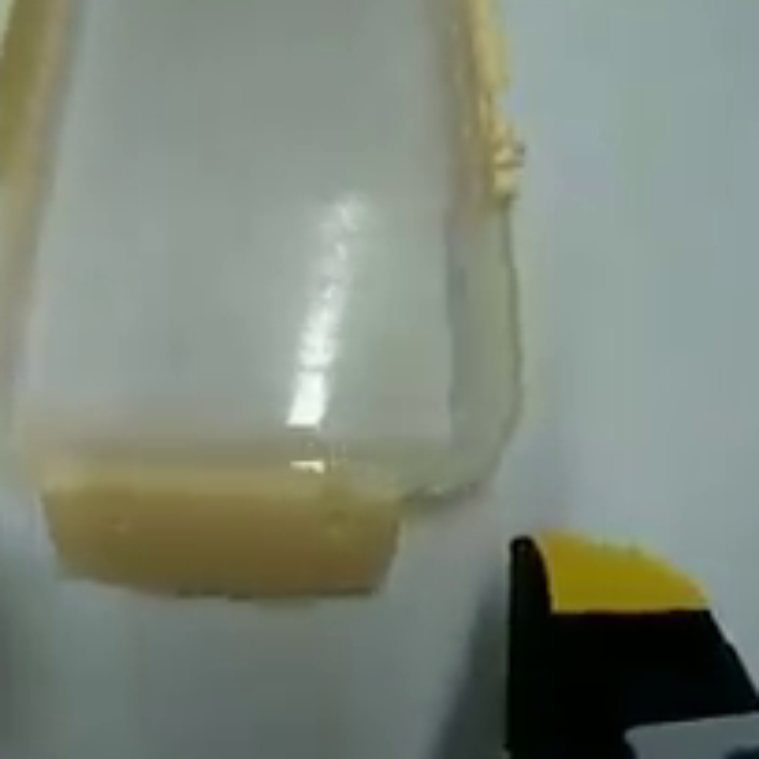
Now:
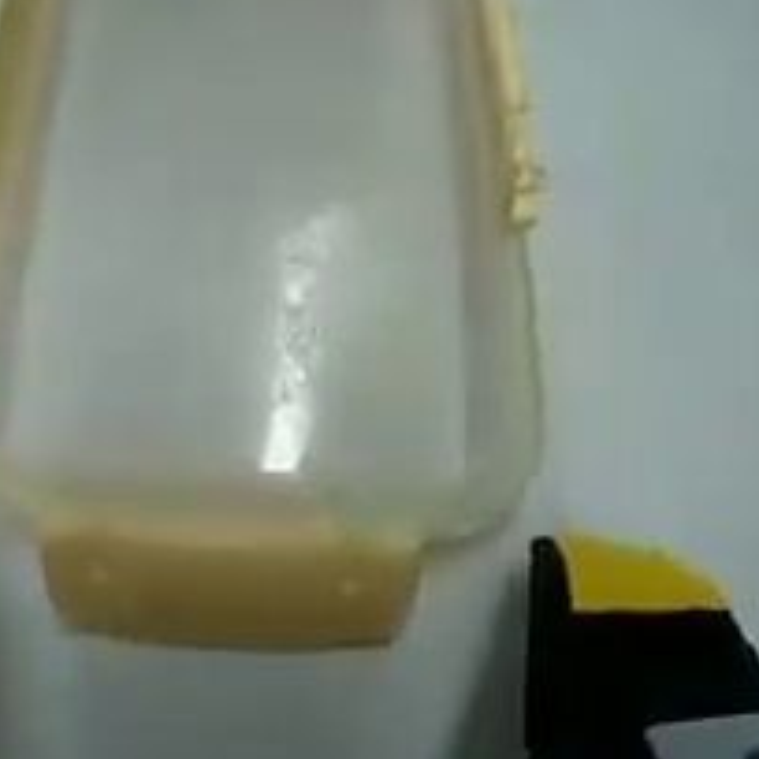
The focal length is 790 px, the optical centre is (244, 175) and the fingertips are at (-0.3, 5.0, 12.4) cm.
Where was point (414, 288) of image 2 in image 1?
[405, 261]
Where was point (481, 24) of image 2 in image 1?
[468, 8]
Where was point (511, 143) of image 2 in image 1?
[491, 122]
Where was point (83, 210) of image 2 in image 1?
[96, 192]
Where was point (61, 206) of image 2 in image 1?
[74, 184]
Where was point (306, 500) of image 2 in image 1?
[296, 454]
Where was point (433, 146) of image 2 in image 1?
[424, 130]
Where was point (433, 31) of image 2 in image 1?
[429, 19]
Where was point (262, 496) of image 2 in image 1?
[256, 449]
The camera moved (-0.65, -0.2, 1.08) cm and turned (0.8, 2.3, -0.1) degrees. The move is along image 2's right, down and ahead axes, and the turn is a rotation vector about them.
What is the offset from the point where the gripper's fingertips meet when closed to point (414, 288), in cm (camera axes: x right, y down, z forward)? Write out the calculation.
Match in image 1: (405, 261)
Lens distortion: small
Without the rotation = (405, 261) rotated by (-0.8, -2.3, 0.1) degrees = (372, 272)
Shift in x = 372 - 414 = -42 px
Pixels from centre = 372 - 244 = 128 px
Depth = (focal length * move right - pixels from centre * move ahead) / shift = (790 * (-0.65) - 128 * 1.08) / (-42) = (-513.5 - 138.24) / (-42) = -651.74 / (-42) = 15.5 cm
Right of the camera = (x - centre x) * depth / focal length = (414 - 244) * 15.5 / 790 = 3.3 cm
Down from the camera = (y - centre y) * depth / focal length = (288 - 175) * 15.5 / 790 = 2.2 cm
Offset = (right, down, depth) - fingertips = (3.3, 2.2, 15.5) - (-0.3, 5.0, 12.4) = (3.6, -2.8, 3.1) cm
Would closing now pinch that exact spot? no
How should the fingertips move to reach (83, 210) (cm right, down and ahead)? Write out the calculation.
Match in image 1: (96, 192)
Lens distortion: small
Without the rotation = (96, 192) rotated by (-0.8, -2.3, 0.1) degrees = (63, 203)
Shift in x = 63 - 83 = -20 px
Pixels from centre = 63 - 244 = -181 px
Depth = (focal length * move right - pixels from centre * move ahead) / shift = (790 * (-0.65) - (-181) * 1.08) / (-20) = (-513.5 - (-195.48)) / (-20) = -318.02 / (-20) = 15.9 cm
Right of the camera = (x - centre x) * depth / focal length = (83 - 244) * 15.9 / 790 = -3.2 cm
Down from the camera = (y - centre y) * depth / focal length = (210 - 175) * 15.9 / 790 = 0.7 cm
Offset = (right, down, depth) - fingertips = (-3.2, 0.7, 15.9) - (-0.3, 5.0, 12.4) = (-2.9, -4.3, 3.5) cm
Would closing now pinch that exact spot? no
